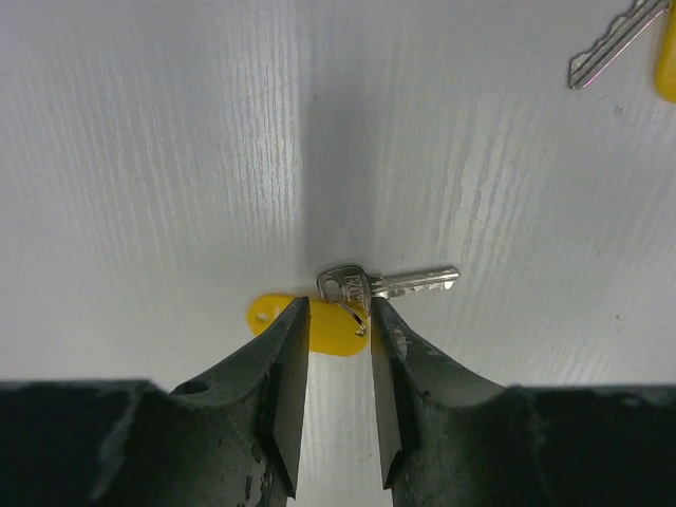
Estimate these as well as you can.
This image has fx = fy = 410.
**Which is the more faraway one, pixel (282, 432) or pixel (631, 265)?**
pixel (631, 265)

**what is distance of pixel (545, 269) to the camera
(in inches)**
6.0

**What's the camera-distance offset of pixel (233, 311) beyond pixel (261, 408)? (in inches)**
4.1

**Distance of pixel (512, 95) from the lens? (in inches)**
4.9

